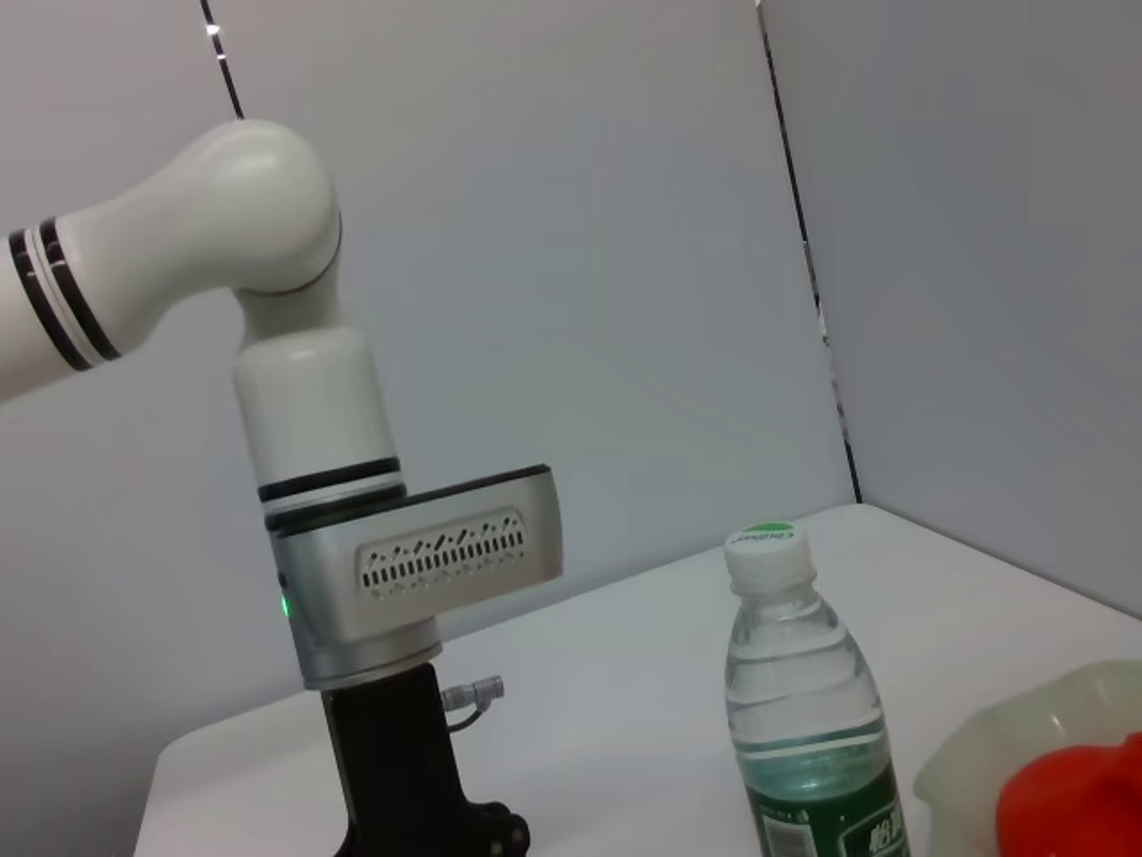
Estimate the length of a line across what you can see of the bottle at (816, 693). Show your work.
Actual size ≈ 5.7 cm
Edge pixels: (727, 710), (873, 683)
Size in the image = sqrt((873 - 727)^2 + (710 - 683)^2) = 148 px
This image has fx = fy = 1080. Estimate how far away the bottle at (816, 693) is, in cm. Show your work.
Distance = focal length * actual size / size in the image = 1080 * 5.7 / 148 = 41.6 cm
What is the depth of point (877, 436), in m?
0.87
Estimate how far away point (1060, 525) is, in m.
0.68
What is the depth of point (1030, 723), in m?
0.48
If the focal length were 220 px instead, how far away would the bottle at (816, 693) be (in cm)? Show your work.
Distance = focal length * actual size / size in the image = 220 * 5.7 / 148 = 8.5 cm
